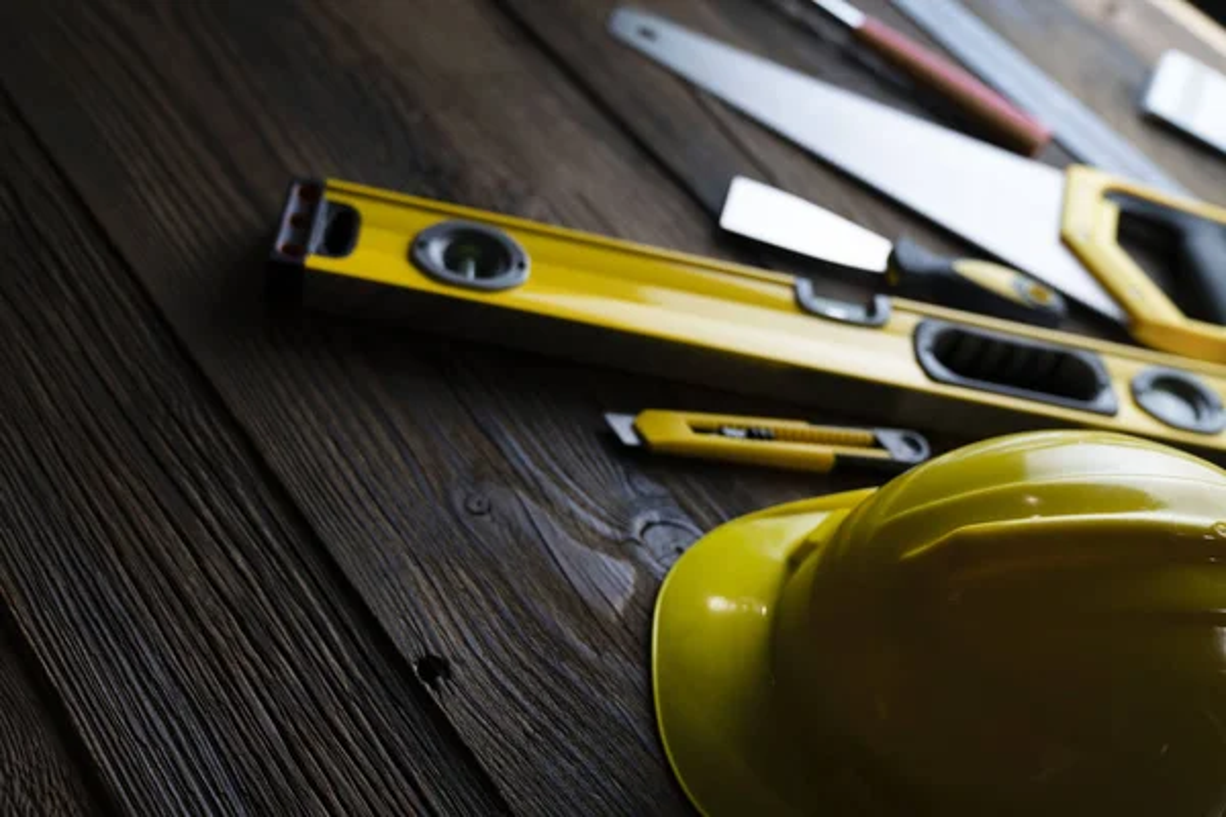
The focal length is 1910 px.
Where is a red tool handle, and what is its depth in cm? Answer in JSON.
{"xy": [957, 86], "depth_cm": 117.0}
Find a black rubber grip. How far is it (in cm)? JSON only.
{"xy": [971, 293], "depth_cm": 103.7}
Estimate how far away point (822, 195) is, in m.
1.096
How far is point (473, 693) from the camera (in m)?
0.839
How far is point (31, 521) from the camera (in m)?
0.842
